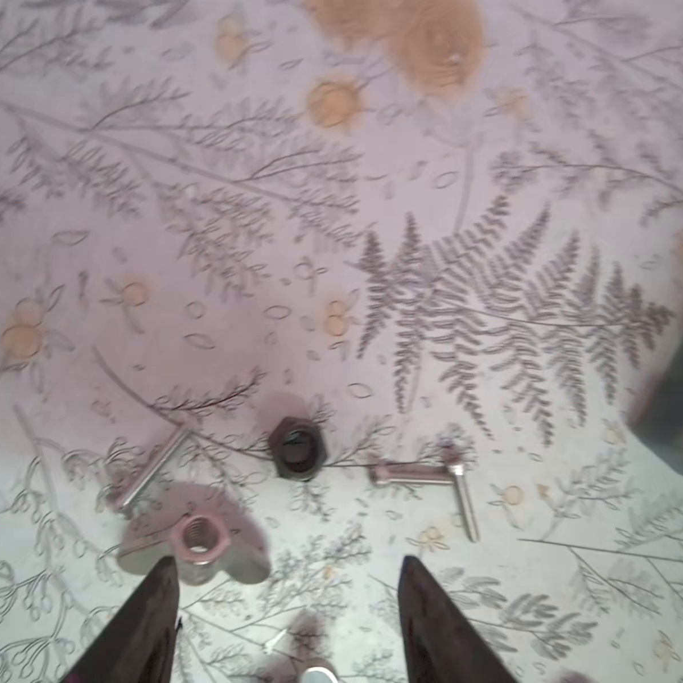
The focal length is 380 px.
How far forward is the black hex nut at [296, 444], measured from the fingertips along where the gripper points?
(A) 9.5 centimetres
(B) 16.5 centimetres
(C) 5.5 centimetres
C
